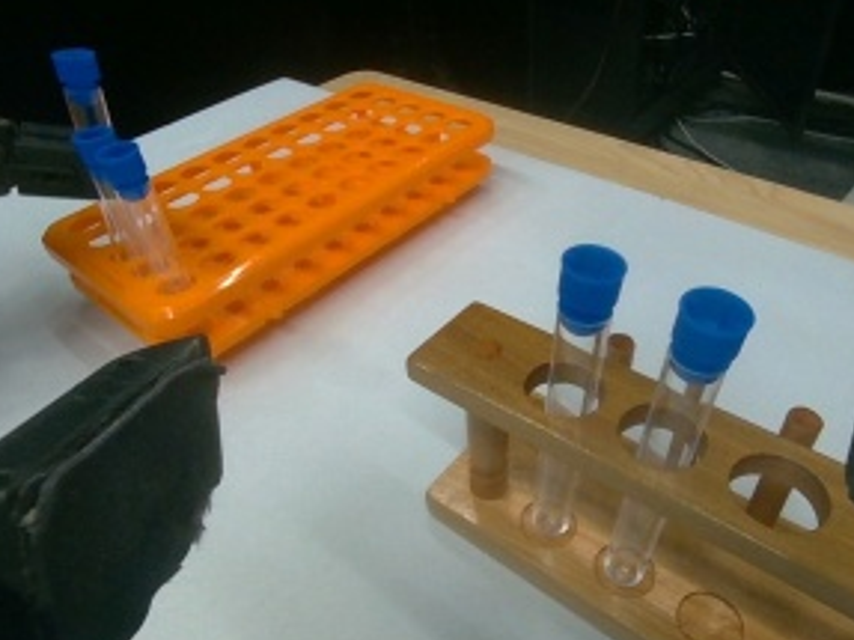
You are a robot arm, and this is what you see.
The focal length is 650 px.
Actual length of the blue cap near (x=590, y=272), please. Reply in plain English.
It comes to about 2.3 cm.
Tell me which of the orange rack near (x=290, y=203) and the blue-capped tube near (x=715, y=322) is more distant from the lens. Reply in plain English.
Probably the orange rack.
To pick up the blue cap near (x=590, y=272), how wide is it across? Reply in plain English.
I'd estimate 1.4 cm.
